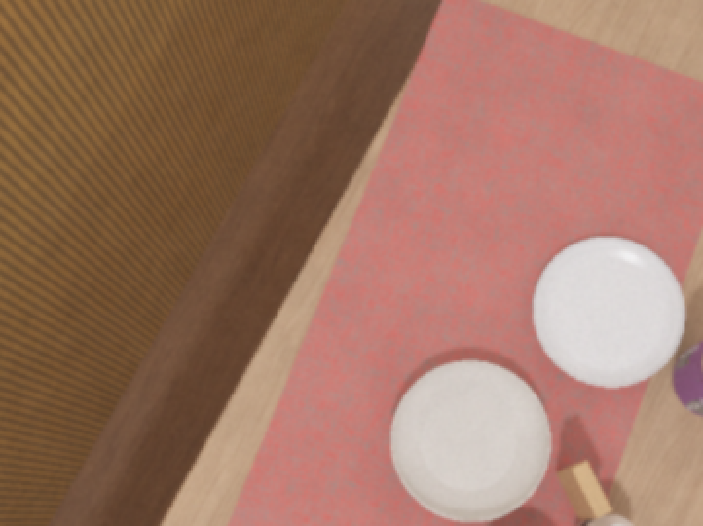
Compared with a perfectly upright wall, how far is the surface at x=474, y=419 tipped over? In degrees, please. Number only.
90
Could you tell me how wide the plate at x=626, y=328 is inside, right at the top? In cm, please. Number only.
13.3
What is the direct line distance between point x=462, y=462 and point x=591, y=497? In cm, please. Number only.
14.4
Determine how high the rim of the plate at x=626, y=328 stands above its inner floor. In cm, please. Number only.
1.0
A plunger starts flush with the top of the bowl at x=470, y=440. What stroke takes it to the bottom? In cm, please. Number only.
3.4
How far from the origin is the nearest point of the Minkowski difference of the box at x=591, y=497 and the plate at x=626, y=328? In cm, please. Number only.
7.4
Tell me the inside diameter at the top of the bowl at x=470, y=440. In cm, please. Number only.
13.4
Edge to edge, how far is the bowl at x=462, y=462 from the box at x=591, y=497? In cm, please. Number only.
1.3
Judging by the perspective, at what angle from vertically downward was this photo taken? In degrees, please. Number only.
12
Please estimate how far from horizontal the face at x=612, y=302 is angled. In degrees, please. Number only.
0
